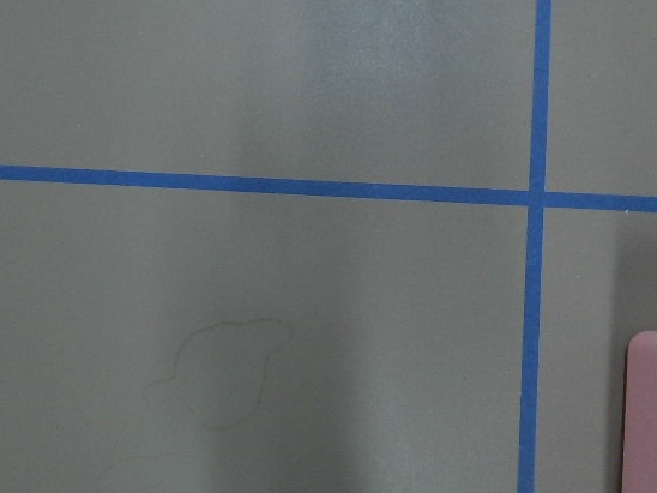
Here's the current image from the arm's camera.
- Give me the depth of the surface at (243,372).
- Around 366 mm.
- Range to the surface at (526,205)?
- Maybe 359 mm.
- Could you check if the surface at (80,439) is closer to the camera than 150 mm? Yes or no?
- No
